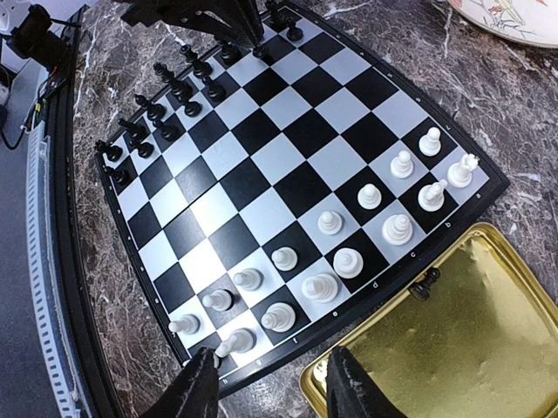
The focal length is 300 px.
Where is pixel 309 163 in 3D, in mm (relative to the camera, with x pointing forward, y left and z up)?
(213, -28, 34)

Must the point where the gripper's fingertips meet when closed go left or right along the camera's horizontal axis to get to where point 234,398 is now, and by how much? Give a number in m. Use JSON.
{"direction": "left", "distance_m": 0.029}

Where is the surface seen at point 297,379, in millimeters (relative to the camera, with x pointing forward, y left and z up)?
(193, -19, -123)

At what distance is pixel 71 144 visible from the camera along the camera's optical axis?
34.6cm

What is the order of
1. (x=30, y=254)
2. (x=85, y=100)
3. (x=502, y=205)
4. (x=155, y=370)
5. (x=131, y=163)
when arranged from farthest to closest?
(x=85, y=100) > (x=30, y=254) > (x=131, y=163) > (x=155, y=370) > (x=502, y=205)

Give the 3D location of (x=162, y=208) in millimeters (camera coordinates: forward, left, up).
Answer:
(243, 92, 1)

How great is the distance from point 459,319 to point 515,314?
0.153 feet

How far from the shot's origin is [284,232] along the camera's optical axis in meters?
0.206

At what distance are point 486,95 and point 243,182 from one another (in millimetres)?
221

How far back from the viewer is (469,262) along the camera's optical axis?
175 millimetres

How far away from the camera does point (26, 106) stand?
44.5 centimetres

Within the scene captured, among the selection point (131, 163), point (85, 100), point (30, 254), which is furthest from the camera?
point (85, 100)

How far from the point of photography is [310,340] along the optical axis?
0.595ft

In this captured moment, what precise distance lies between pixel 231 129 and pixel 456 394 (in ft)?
0.883

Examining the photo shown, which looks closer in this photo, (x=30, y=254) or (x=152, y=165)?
(x=152, y=165)

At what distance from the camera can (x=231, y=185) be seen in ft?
0.748

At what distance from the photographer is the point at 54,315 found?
0.278 meters

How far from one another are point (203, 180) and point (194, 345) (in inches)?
5.11

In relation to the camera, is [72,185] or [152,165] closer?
[152,165]

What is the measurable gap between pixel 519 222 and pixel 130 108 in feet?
1.328

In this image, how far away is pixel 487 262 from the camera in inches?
6.69

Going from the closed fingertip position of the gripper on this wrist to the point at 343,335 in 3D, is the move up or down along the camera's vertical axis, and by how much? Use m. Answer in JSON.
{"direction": "down", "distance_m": 0.035}

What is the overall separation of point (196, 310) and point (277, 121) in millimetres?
159

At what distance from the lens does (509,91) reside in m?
0.190

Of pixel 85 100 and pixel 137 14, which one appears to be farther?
pixel 85 100

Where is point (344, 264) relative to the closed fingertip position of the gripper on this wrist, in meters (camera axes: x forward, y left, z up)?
(0.087, -0.046, 0.018)

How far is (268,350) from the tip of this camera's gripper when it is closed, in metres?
0.105
